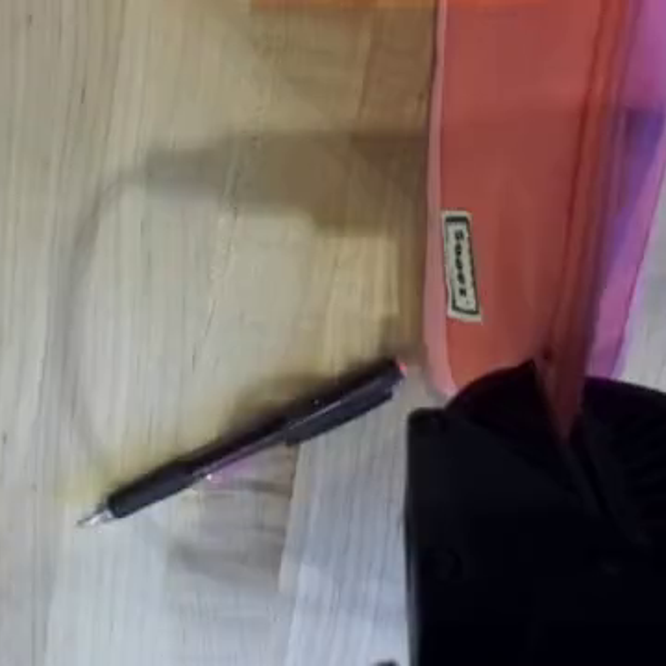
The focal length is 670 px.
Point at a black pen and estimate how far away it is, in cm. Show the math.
Pixel: (356, 394)
Edge pixels: (83, 526), (405, 370)
Span in the image = sqrt((405 - 83)**2 + (526 - 370)**2) = 358 px
Real span ~ 14.7 cm
Depth = focal length * real span / span in the image = 670 * 14.7 / 358 = 27.5 cm
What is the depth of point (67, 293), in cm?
26.4
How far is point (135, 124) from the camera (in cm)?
25.7
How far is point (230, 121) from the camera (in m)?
0.258
